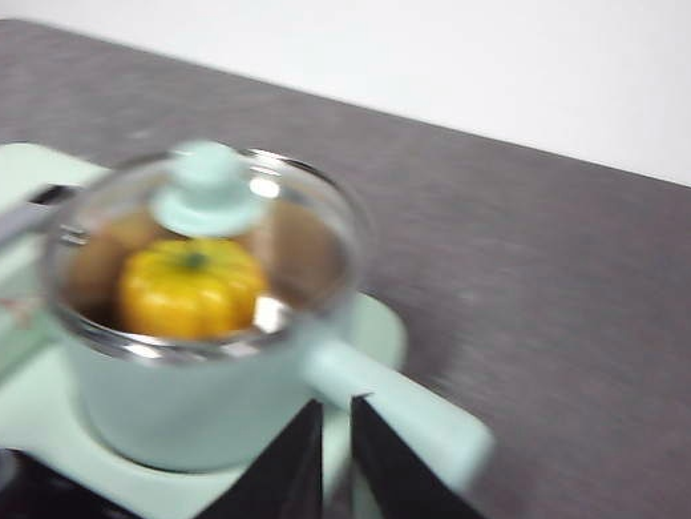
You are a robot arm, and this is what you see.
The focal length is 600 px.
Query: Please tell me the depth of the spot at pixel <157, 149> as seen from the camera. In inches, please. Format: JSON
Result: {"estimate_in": 25.4}
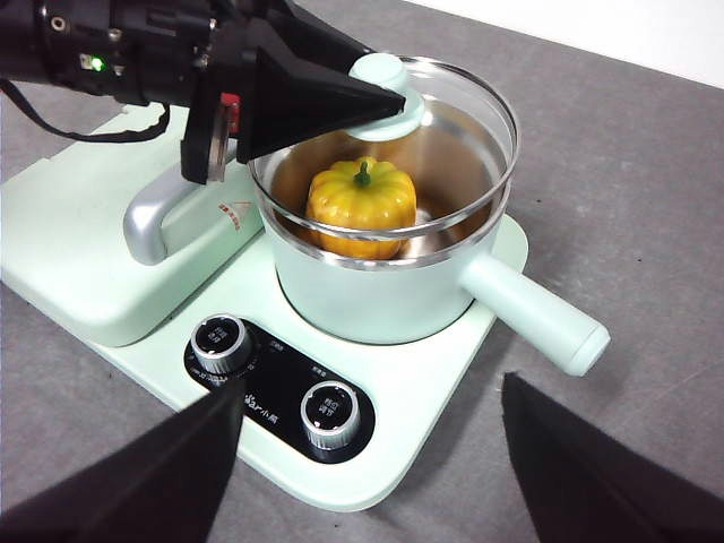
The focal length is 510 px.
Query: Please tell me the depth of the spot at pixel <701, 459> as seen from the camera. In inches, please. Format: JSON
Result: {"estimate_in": 13.4}
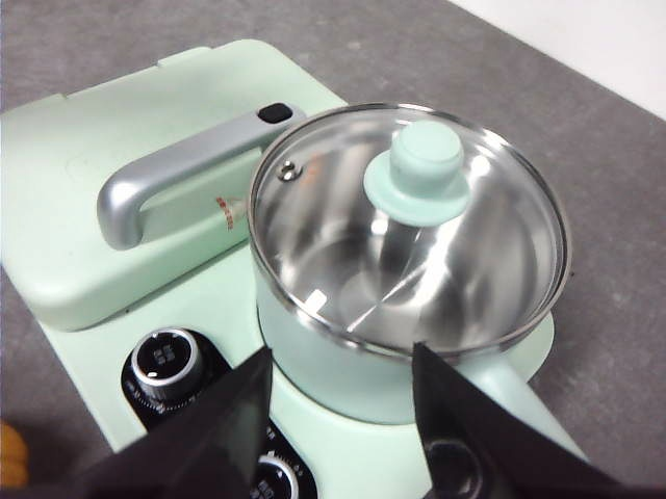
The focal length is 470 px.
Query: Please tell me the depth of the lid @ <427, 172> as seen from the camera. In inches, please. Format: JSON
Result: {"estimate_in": 7.6}
